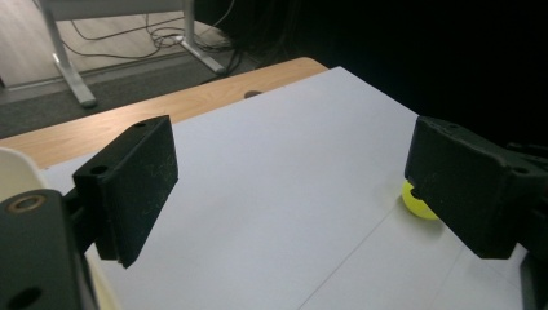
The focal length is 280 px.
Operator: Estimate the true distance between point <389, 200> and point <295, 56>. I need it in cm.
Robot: The distance is about 136.9 cm.
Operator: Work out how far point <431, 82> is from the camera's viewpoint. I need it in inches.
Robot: About 44.9 in.
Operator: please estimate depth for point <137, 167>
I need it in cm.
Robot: 7.6 cm or so.
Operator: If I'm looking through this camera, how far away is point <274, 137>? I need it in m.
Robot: I'd say 0.442 m.
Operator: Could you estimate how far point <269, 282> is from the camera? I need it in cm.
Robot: Roughly 28.1 cm from the viewpoint.
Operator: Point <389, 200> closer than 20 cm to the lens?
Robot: no
